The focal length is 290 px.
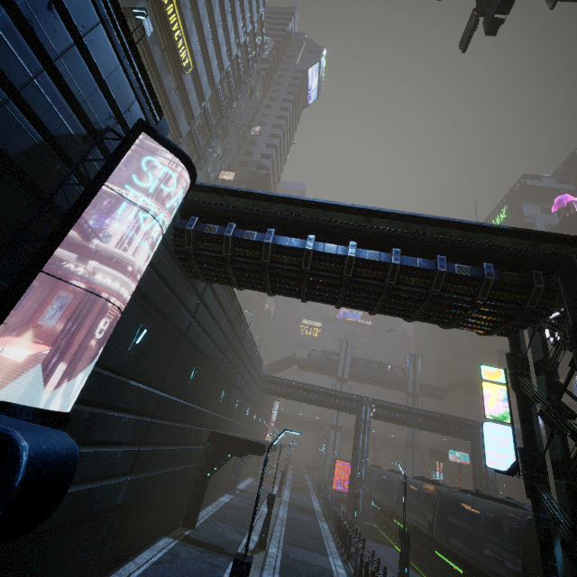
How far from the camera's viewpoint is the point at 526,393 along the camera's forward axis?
9086mm

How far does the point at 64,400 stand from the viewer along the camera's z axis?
273 inches

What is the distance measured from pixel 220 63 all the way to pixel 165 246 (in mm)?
31558

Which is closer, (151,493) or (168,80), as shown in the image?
(151,493)

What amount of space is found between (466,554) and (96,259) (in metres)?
22.2

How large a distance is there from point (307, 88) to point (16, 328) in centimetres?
8288

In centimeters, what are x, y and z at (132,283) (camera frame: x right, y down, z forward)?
(-415, -13, 770)

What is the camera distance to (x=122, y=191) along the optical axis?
286 inches

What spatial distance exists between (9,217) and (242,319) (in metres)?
18.2

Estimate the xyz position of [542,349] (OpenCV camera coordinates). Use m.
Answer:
(8.82, 2.11, 10.02)

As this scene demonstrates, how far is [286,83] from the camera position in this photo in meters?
64.2

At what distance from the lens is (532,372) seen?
151 feet

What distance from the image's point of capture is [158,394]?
10.9 meters

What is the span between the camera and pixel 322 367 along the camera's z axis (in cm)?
6128

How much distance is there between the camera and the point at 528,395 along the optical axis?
8977mm

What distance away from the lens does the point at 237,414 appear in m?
26.0

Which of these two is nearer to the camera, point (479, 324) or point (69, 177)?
point (69, 177)

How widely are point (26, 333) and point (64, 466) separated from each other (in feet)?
16.4

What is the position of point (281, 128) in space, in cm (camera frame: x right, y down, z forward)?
(-133, -3158, 5694)

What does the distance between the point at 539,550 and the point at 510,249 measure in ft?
26.9

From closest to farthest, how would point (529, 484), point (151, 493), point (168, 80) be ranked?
point (529, 484) → point (151, 493) → point (168, 80)

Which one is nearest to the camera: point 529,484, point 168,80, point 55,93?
point 55,93

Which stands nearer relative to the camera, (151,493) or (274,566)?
(151,493)
